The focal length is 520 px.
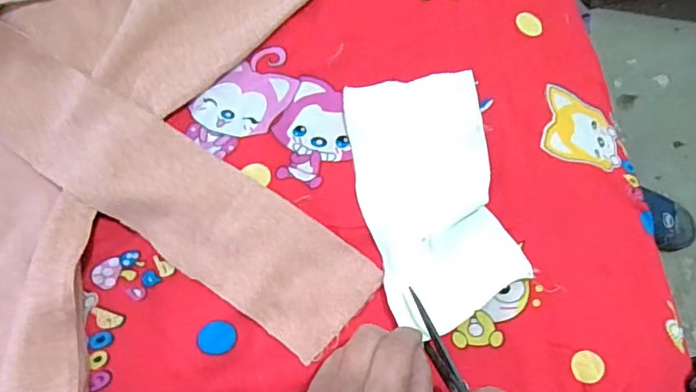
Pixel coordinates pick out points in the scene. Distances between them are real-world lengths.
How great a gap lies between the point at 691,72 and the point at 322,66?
33.38 inches

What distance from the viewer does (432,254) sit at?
1.215ft

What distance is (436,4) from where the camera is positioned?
0.429m

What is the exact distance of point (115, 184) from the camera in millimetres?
399

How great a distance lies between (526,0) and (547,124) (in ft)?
0.364

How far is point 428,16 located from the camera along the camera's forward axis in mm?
428

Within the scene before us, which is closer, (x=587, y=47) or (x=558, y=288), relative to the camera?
(x=558, y=288)

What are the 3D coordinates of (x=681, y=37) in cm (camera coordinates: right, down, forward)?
(63.3, -30.1, 95.9)

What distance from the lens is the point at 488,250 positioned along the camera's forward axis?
14.41 inches

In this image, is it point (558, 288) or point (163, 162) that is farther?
point (163, 162)

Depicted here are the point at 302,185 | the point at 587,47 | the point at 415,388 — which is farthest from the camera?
the point at 587,47

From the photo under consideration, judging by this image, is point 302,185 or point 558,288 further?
point 302,185

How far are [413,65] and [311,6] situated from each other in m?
0.097

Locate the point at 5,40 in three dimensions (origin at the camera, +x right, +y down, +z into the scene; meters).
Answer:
(-0.256, -0.116, 0.426)

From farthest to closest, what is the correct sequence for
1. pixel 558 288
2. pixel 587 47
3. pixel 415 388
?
pixel 587 47
pixel 558 288
pixel 415 388

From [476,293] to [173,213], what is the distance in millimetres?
228

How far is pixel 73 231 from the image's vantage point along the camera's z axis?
38.2 cm

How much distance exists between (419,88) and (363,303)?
0.172 m

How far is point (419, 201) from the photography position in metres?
0.384

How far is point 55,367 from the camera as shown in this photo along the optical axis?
35.6 centimetres

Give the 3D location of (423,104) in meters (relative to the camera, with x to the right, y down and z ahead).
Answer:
(0.059, -0.070, 0.406)

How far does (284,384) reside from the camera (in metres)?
0.366

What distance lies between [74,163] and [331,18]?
22.5cm
